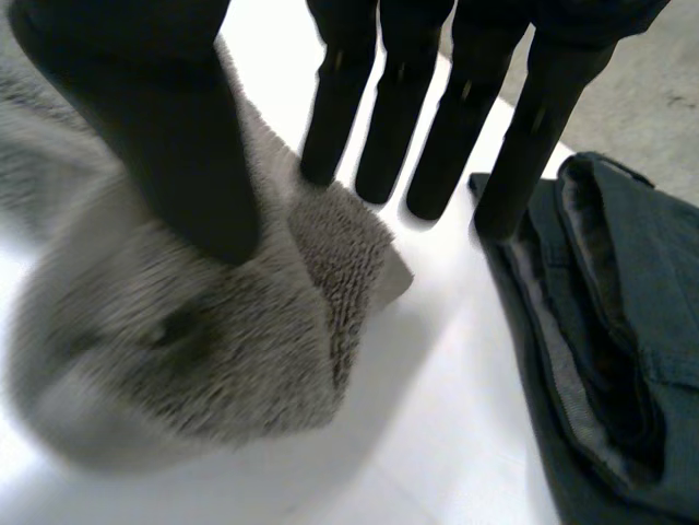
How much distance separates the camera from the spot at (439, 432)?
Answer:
around 17 centimeters
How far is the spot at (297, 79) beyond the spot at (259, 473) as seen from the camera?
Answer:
around 21 centimeters
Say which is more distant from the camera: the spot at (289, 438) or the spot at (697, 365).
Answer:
the spot at (697, 365)
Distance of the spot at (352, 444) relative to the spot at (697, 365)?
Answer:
around 14 centimeters
